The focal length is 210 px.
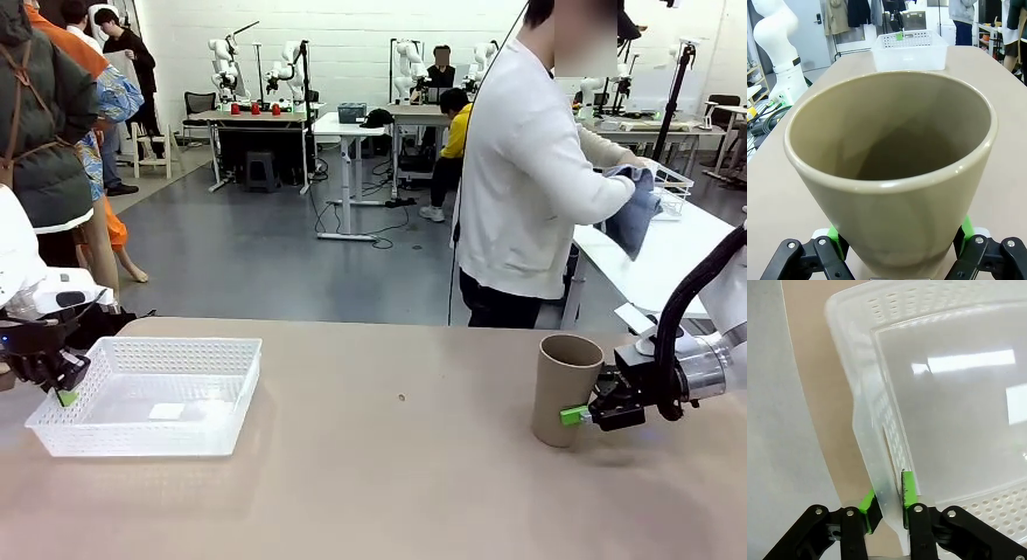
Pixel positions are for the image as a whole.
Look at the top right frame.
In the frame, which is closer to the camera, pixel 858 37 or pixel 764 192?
pixel 764 192

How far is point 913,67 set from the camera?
1.917 ft

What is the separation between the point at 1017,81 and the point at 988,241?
0.52 m

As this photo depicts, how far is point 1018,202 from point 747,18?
452.9cm

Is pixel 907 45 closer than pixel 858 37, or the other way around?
pixel 907 45

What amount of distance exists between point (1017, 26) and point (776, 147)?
1.98 m

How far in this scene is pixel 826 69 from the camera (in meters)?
3.60

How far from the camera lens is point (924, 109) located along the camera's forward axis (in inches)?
4.84

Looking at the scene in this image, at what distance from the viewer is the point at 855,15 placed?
325.6cm

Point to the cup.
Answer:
(892, 175)

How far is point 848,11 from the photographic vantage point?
10.605 feet

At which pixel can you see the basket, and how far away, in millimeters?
[910, 49], 545 millimeters

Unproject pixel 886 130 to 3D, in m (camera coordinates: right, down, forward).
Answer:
(0.000, -0.006, 0.135)

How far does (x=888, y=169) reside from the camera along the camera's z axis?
0.495ft

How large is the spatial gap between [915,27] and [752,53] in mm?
3015

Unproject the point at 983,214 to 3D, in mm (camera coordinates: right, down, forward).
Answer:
(104, 80, 202)

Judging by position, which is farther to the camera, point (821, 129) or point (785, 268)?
point (821, 129)

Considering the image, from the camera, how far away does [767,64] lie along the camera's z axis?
4007mm

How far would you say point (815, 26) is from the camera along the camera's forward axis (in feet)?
10.69
